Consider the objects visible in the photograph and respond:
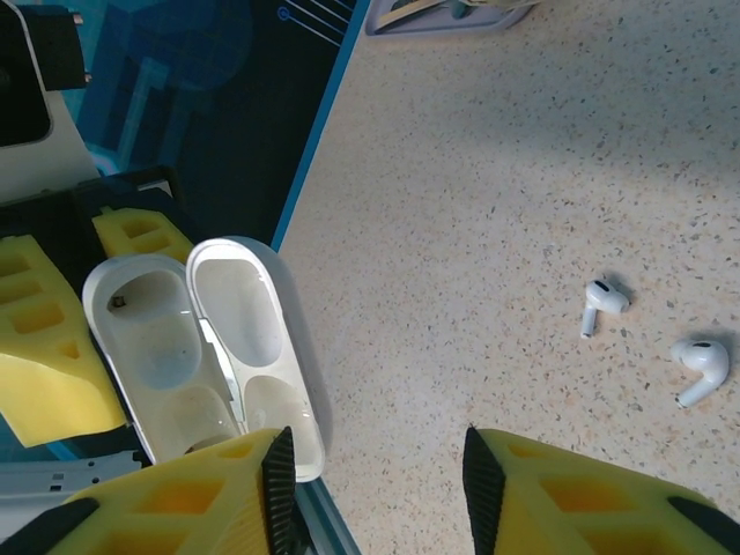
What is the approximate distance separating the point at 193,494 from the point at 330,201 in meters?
0.53

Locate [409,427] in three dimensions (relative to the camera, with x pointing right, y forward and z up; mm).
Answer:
(30, 358, -115)

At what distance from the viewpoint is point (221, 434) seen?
0.12 metres

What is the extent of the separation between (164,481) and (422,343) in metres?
0.31

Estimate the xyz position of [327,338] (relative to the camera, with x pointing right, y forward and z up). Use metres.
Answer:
(-0.048, 0.501, -0.062)

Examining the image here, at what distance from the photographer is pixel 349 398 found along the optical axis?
1.437 ft

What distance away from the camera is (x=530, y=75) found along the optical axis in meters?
0.34

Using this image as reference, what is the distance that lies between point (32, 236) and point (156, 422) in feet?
0.26

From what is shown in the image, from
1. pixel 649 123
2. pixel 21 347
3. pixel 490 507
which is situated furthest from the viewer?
pixel 649 123

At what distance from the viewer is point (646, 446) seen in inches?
8.55

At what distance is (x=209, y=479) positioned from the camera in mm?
70

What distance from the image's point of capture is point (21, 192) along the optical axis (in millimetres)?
154

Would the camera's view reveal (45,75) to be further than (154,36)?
No

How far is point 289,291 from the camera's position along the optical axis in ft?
0.32

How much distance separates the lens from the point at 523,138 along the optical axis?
33.2 cm

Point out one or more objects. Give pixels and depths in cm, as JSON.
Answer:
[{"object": "case", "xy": [202, 347], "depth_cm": 11.8}]

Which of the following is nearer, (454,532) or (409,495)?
(454,532)

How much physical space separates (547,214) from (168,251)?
0.24m
